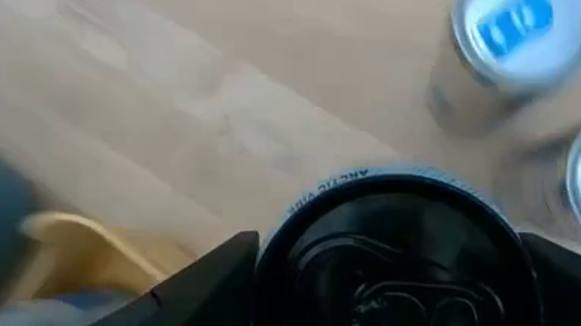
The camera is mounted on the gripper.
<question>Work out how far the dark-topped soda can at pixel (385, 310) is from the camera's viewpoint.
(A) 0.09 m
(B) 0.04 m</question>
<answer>A</answer>
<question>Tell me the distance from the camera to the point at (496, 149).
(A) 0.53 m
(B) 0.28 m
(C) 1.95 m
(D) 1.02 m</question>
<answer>B</answer>
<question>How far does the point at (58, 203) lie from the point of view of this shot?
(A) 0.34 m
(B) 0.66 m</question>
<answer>A</answer>
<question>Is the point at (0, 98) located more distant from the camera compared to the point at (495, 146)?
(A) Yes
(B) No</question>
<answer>A</answer>
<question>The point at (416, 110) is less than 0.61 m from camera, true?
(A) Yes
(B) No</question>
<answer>A</answer>
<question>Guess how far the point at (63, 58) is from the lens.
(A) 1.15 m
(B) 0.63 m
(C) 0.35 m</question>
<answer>C</answer>
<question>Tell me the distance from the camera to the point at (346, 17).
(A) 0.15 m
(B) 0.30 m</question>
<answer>B</answer>
